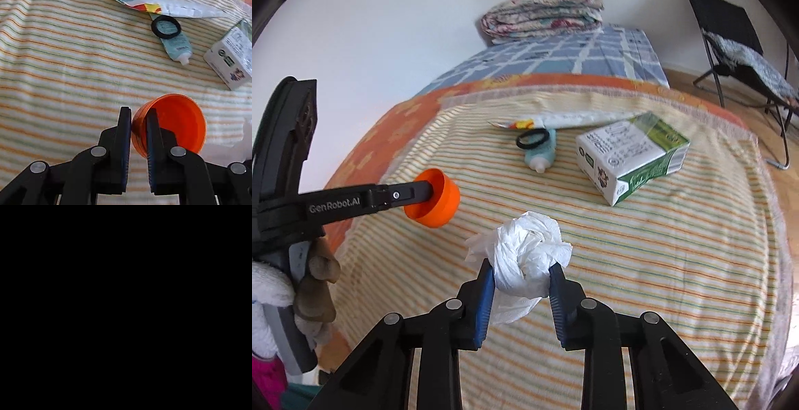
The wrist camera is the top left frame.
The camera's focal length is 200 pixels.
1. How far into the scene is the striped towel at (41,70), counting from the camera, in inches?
6.9 in
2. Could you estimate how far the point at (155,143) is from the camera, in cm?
8.9 cm
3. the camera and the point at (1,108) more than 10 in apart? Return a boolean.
false
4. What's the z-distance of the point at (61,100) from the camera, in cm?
17.3 cm
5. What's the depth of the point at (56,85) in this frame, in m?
0.176 m
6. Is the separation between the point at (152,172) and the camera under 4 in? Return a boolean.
true
